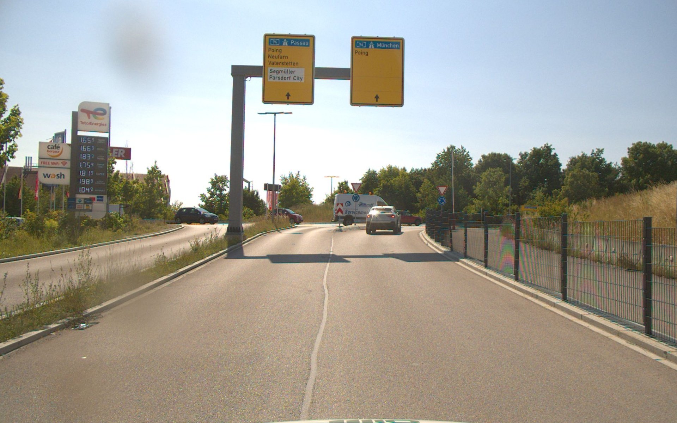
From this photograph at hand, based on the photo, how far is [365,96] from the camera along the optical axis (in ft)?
83.4

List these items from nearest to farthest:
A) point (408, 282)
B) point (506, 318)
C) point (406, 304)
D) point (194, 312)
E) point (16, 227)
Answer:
point (506, 318) < point (194, 312) < point (406, 304) < point (408, 282) < point (16, 227)

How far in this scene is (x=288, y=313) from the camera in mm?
8514

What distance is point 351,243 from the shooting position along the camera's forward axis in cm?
2395

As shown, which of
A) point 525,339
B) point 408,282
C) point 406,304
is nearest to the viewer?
point 525,339

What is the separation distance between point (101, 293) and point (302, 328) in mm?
4171

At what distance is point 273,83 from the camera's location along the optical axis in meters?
25.4

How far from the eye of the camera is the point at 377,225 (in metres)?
32.5

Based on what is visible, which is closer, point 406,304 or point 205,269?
point 406,304

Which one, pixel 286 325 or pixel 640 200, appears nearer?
pixel 286 325

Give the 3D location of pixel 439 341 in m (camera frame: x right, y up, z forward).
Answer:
(1.11, -1.49, 6.65)

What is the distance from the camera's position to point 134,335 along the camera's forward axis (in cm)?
707

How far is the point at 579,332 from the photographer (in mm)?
7167

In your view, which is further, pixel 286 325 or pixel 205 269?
pixel 205 269

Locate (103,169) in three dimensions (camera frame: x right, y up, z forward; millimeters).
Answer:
(-11507, 1785, 27284)

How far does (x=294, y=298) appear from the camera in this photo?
9.98 meters

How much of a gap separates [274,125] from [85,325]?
34823 millimetres

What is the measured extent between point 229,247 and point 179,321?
43.4 ft

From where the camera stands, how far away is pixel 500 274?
12673mm

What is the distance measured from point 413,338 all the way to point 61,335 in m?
4.40

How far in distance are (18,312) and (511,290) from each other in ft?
26.9

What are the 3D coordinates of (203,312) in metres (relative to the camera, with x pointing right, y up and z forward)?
(-2.16, -1.52, 8.73)

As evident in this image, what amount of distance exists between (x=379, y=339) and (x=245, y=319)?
226 cm
